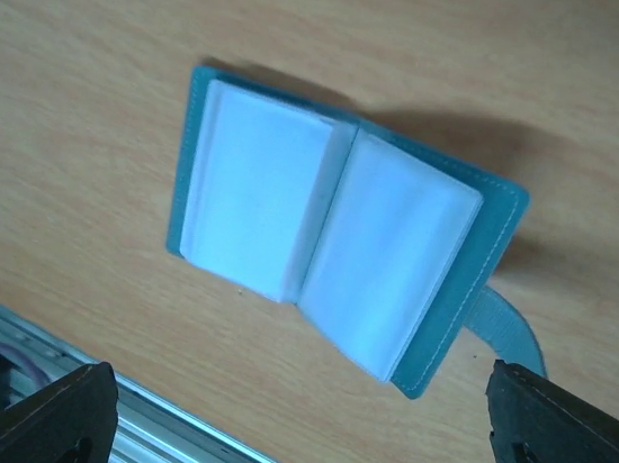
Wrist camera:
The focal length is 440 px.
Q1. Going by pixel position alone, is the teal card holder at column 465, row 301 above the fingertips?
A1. yes

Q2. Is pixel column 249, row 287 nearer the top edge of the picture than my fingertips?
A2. yes

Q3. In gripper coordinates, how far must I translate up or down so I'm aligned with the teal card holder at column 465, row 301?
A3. 29 millimeters down

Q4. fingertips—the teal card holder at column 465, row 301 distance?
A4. 102 millimeters

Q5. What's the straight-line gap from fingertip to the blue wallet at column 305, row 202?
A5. 115 millimeters

